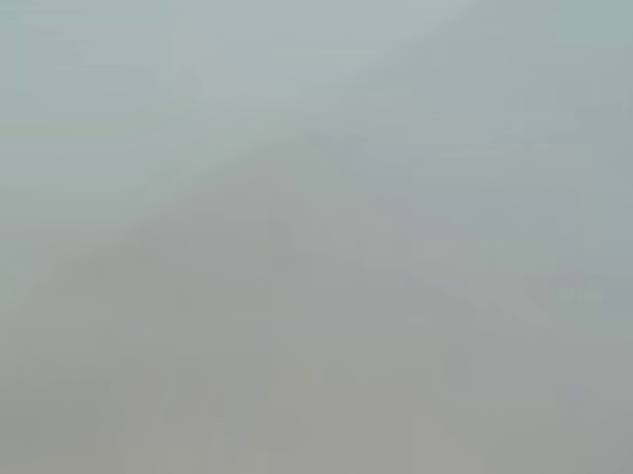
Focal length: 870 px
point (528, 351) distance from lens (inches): 18.8
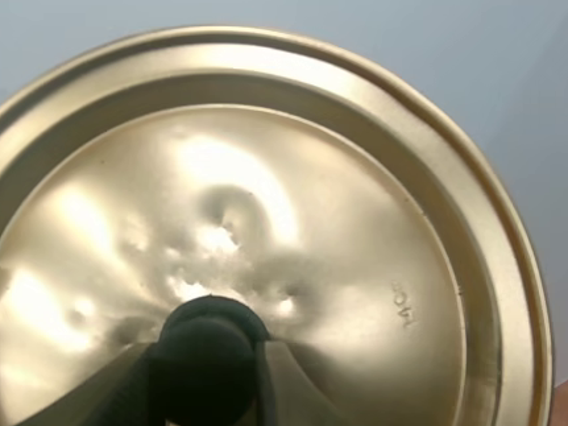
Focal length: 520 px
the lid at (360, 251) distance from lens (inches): 6.0
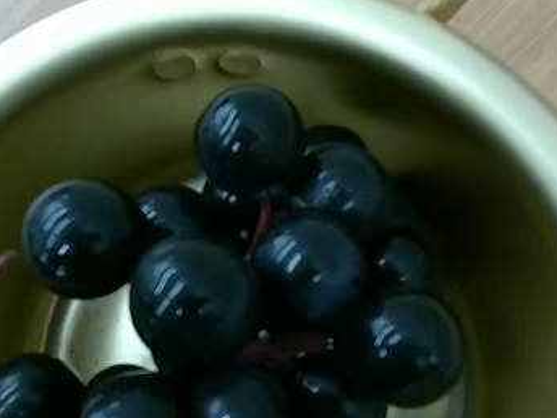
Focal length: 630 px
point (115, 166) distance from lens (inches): 6.4
